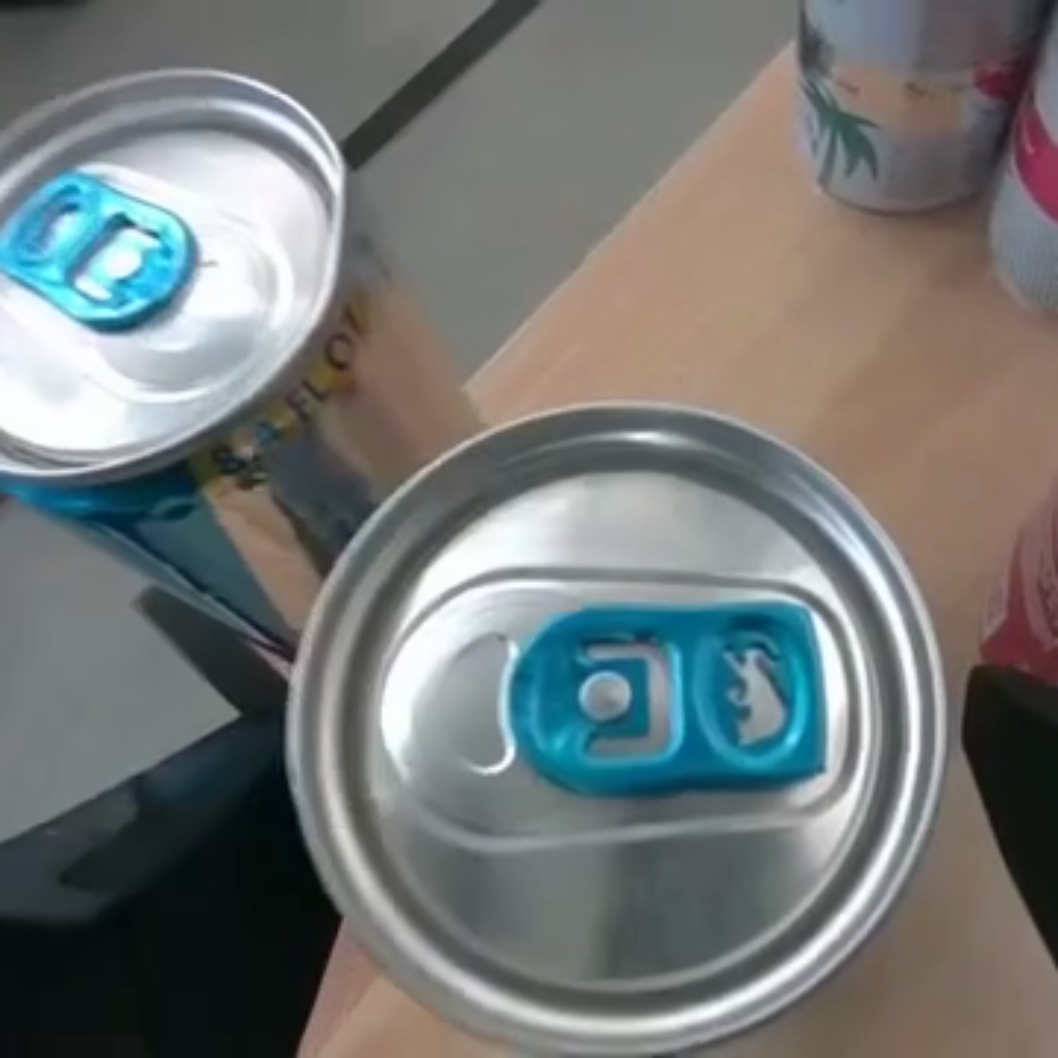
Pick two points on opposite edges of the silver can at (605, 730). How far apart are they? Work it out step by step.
Real size: about 5.4 cm
Opposite edges: (292, 730), (947, 730)
Size in the image = 947 - 292 = 655 px
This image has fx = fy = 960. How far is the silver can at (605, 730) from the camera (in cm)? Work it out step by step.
Distance = focal length * real size / size in the image = 960 * 5.4 / 655 = 7.9 cm
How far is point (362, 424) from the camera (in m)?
0.11
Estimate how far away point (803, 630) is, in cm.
8.1
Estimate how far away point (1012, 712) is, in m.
0.10
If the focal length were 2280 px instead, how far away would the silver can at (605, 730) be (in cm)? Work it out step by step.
Distance = focal length * real size / size in the image = 2280 * 5.4 / 655 = 18.8 cm
